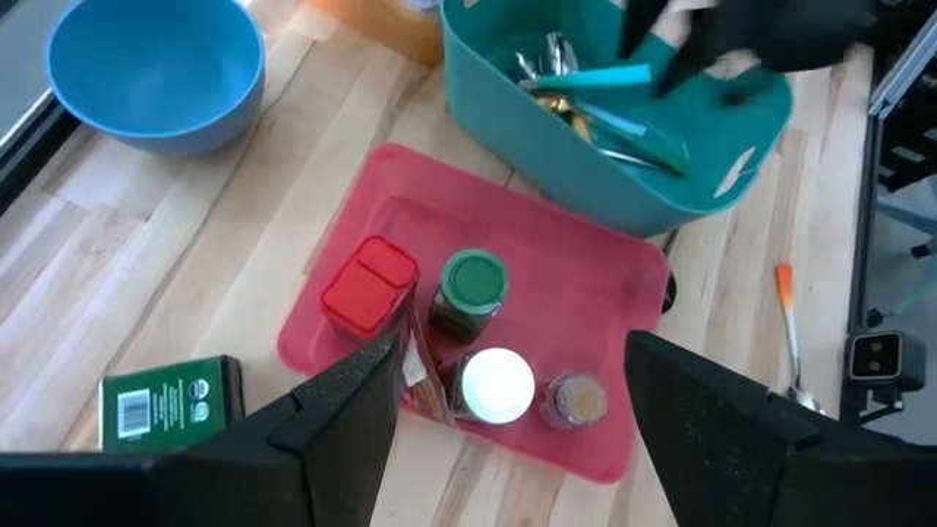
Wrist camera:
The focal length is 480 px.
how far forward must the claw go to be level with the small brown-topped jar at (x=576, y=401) 19.0 cm forward.
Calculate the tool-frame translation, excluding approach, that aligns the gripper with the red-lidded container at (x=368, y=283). 8.0 cm left; 6.2 cm down.
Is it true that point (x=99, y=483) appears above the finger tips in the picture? No.
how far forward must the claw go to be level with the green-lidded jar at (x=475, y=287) 18.2 cm forward.
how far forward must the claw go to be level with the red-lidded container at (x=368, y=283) 19.7 cm forward.
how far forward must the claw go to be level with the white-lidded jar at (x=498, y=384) 14.7 cm forward.
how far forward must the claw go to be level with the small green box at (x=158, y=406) 17.1 cm forward.
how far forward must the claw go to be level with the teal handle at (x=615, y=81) 39.5 cm forward.
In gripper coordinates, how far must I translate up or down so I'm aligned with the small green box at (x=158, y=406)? 14.2 cm down.
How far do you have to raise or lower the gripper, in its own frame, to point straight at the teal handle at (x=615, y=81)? 6.9 cm up.
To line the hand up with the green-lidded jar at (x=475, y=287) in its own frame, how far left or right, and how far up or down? 0.9 cm left; 5.9 cm down.
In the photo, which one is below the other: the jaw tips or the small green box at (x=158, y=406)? The small green box at (x=158, y=406).
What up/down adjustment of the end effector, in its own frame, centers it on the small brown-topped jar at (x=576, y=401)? 15.1 cm down.
